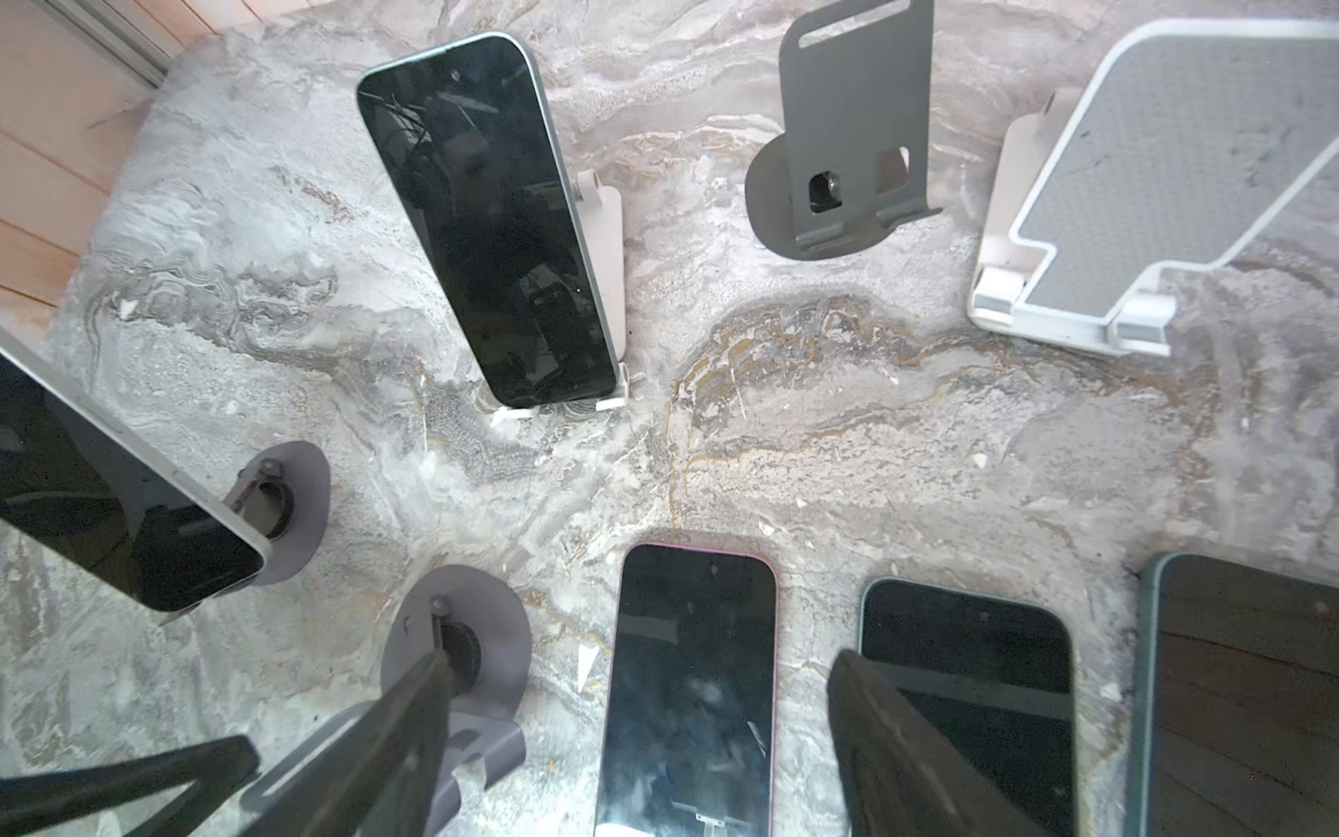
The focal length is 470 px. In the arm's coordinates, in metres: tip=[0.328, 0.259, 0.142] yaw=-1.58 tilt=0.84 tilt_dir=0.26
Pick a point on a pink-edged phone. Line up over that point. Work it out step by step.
Pink-edged phone: at (689, 674)
Where the gripper would land: (710, 625)
Offset right in the image: about -0.011 m
Offset up in the image: about -0.019 m
Image right, in the arm's axes = (cos(yaw), sin(yaw)) = (cos(-1.58), sin(-1.58)) = (-0.009, -1.000)
Image up, in the arm's axes = (-sin(yaw), cos(yaw)) = (1.000, -0.009)
Move = offset right * image right + offset up * image up = -0.011 * (-0.009, -1.000) + (-0.019) * (1.000, -0.009) = (-0.019, 0.011) m
Goal = tip + move = (0.328, 0.259) + (-0.019, 0.011) = (0.309, 0.270) m
Length of the move = sqrt((-0.019)^2 + 0.011^2) = 0.022 m
Lined up before moving (within 0.02 m)? 0.022 >= 0.02, so no
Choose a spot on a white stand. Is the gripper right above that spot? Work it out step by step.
White stand: at (607, 246)
Where the gripper would land: (710, 625)
Offset right in the image: about -0.050 m
Offset up in the image: about 0.191 m
Image right, in the arm's axes = (cos(yaw), sin(yaw)) = (cos(-1.58), sin(-1.58)) = (-0.009, -1.000)
Image up, in the arm's axes = (-sin(yaw), cos(yaw)) = (1.000, -0.009)
Move = offset right * image right + offset up * image up = -0.050 * (-0.009, -1.000) + 0.191 * (1.000, -0.009) = (0.191, 0.048) m
Goal = tip + move = (0.328, 0.259) + (0.191, 0.048) = (0.519, 0.307) m
Length of the move = sqrt(0.191^2 + 0.048^2) = 0.197 m
Lined up (within 0.02 m)? 0.197 >= 0.02, so no
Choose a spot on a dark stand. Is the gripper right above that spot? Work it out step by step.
Dark stand: at (290, 499)
Where the gripper would land: (710, 625)
Offset right in the image: about -0.260 m
Offset up in the image: about 0.064 m
Image right, in the arm's axes = (cos(yaw), sin(yaw)) = (cos(-1.58), sin(-1.58)) = (-0.009, -1.000)
Image up, in the arm's axes = (-sin(yaw), cos(yaw)) = (1.000, -0.009)
Move = offset right * image right + offset up * image up = -0.260 * (-0.009, -1.000) + 0.064 * (1.000, -0.009) = (0.066, 0.259) m
Goal = tip + move = (0.328, 0.259) + (0.066, 0.259) = (0.394, 0.518) m
Length of the move = sqrt(0.066^2 + 0.259^2) = 0.267 m
Lined up (within 0.02 m)? 0.267 >= 0.02, so no
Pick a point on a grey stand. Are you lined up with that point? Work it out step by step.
Grey stand: at (855, 123)
Where the gripper would land: (710, 625)
Offset right in the image: about 0.078 m
Offset up in the image: about 0.186 m
Image right, in the arm's axes = (cos(yaw), sin(yaw)) = (cos(-1.58), sin(-1.58)) = (-0.009, -1.000)
Image up, in the arm's axes = (-sin(yaw), cos(yaw)) = (1.000, -0.009)
Move = offset right * image right + offset up * image up = 0.078 * (-0.009, -1.000) + 0.186 * (1.000, -0.009) = (0.185, -0.080) m
Goal = tip + move = (0.328, 0.259) + (0.185, -0.080) = (0.513, 0.179) m
Length of the move = sqrt(0.185^2 + (-0.080)^2) = 0.202 m
Lined up (within 0.02 m)? 0.202 >= 0.02, so no
